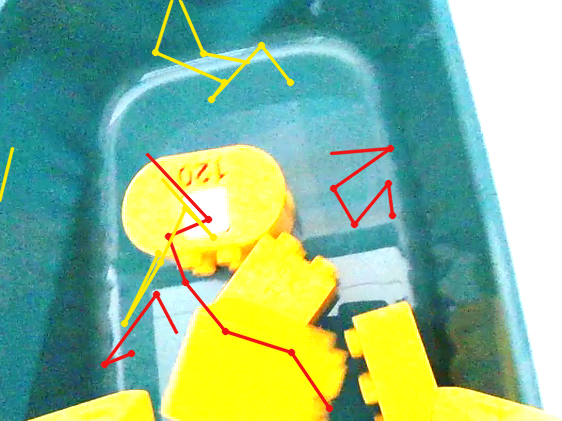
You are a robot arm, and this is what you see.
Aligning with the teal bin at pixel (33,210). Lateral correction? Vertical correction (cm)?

left 9.9 and up 1.7

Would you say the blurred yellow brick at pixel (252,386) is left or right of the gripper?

left

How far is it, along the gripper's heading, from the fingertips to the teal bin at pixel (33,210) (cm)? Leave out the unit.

8.3

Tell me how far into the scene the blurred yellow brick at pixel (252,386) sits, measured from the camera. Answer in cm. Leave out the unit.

12.2

